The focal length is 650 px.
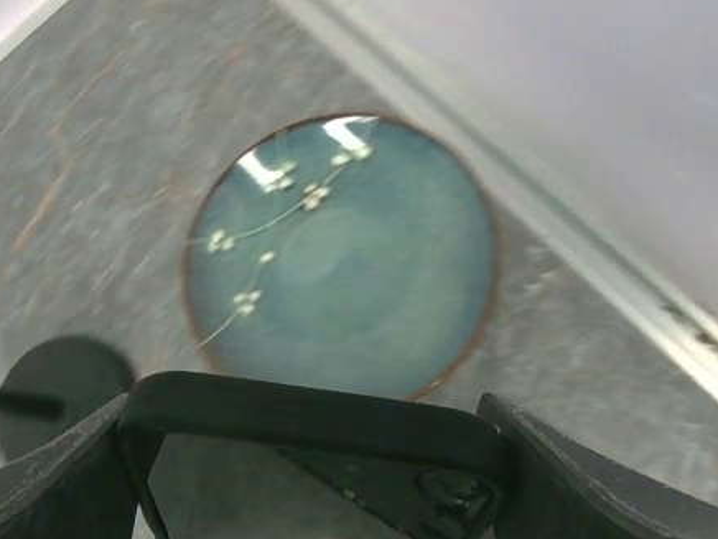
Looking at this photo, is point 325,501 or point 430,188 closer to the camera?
point 325,501

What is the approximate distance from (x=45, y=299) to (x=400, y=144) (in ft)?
0.965

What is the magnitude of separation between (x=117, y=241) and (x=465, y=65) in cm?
28.9

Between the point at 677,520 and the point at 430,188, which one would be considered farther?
the point at 430,188

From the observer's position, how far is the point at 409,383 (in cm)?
39.9

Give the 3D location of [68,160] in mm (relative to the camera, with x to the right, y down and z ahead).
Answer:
(-239, -89, 522)

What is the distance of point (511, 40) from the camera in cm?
39.8

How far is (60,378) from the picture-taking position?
0.442 meters

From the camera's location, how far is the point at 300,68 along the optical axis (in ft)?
1.669

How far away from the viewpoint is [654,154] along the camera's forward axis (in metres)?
0.364

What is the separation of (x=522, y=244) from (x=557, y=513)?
1.145 feet

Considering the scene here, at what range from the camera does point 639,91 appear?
33.6cm

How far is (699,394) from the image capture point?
38.5 cm

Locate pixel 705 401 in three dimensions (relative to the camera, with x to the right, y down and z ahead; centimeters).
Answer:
(20.4, 7.8, 38.3)

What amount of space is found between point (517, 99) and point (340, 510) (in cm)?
36.9

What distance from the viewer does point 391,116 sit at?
1.593ft

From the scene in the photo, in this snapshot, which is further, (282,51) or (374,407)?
(282,51)

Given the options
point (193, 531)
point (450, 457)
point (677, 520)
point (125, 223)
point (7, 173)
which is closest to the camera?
point (677, 520)

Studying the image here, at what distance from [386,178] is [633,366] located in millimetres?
199

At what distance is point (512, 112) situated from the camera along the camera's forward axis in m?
0.466

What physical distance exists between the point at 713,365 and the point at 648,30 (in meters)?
0.237

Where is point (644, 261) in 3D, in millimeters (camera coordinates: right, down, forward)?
(199, -5, 460)

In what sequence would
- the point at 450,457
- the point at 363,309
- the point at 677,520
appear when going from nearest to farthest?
the point at 677,520 < the point at 450,457 < the point at 363,309
